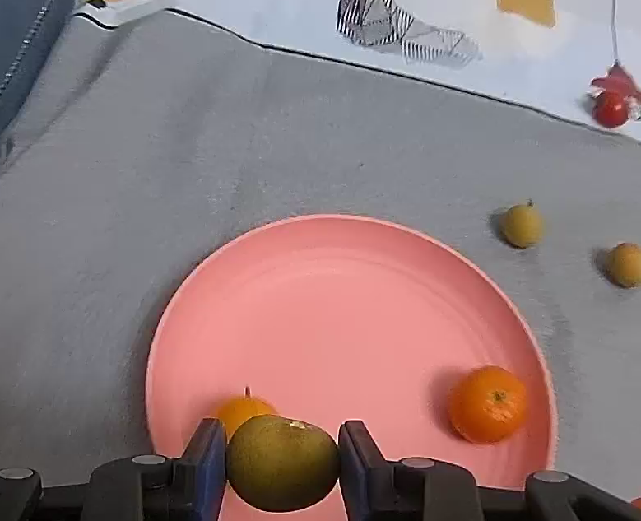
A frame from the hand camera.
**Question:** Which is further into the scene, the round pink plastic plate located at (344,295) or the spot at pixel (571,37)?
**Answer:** The spot at pixel (571,37) is the farther one.

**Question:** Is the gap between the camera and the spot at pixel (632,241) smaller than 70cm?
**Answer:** Yes.

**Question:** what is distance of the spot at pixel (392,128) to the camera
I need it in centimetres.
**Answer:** Roughly 42.1cm.

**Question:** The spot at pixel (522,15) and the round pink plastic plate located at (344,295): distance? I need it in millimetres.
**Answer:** Looks like 372mm.

